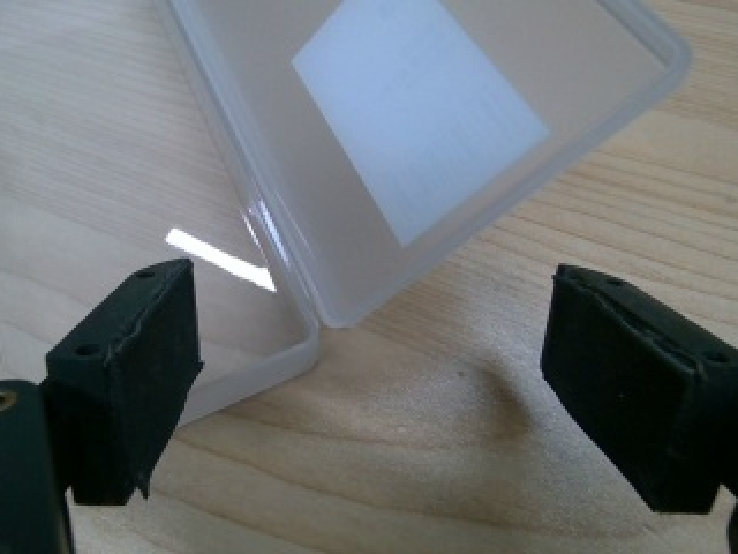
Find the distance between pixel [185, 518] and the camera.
10.0 cm
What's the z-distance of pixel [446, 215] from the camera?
9.7 cm
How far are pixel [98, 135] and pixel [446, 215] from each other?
10.9 cm
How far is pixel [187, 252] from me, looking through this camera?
12.7 cm
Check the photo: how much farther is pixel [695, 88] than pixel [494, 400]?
4.6 cm
